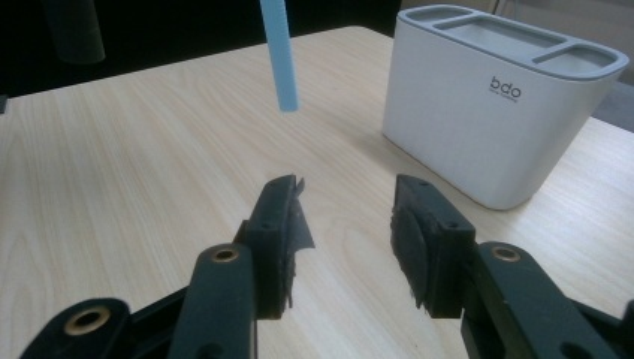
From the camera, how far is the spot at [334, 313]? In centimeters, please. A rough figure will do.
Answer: Maybe 19 centimeters.
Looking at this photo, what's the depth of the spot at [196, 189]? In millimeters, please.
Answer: About 266 millimeters.
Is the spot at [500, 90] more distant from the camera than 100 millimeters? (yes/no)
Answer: Yes
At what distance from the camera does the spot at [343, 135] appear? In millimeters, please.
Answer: Maybe 327 millimeters.
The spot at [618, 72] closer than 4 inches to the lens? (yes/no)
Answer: No
